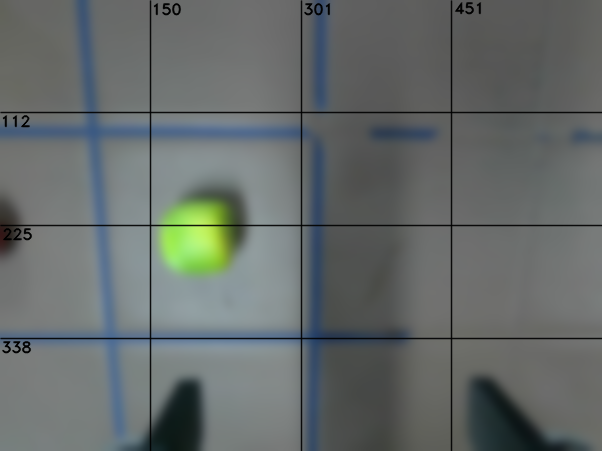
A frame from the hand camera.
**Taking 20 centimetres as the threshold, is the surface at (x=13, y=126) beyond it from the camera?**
yep

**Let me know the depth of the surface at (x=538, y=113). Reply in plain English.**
The camera is 46.7 centimetres from the surface at (x=538, y=113).

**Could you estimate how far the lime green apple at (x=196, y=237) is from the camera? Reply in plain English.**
I'd say 41.3 centimetres.

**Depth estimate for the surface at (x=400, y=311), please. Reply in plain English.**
51.2 centimetres.

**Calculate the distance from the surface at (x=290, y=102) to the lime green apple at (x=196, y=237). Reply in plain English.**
About 17.2 centimetres apart.

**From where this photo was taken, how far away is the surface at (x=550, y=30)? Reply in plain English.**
The camera is 44.9 centimetres from the surface at (x=550, y=30).

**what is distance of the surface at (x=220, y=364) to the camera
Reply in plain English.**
It's about 52.1 centimetres away.

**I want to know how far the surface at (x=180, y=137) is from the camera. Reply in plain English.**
Depth: 46.3 centimetres.

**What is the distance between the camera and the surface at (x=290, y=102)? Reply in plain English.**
I'd say 45.8 centimetres.

